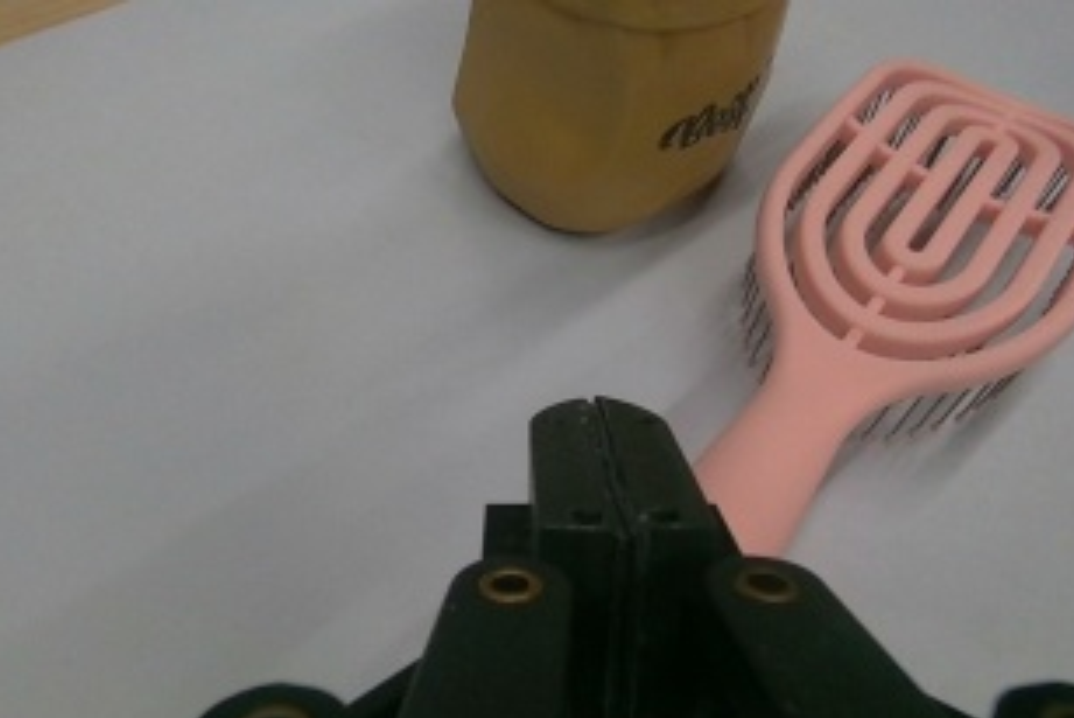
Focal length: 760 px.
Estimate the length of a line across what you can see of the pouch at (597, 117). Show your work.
Actual span ~ 7.6 cm
Edge pixels: (456, 117), (750, 117)
Span in pixels = 750 - 456 = 294 px
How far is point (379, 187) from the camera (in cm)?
21.2
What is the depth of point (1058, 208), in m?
0.173
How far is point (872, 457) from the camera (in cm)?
17.8
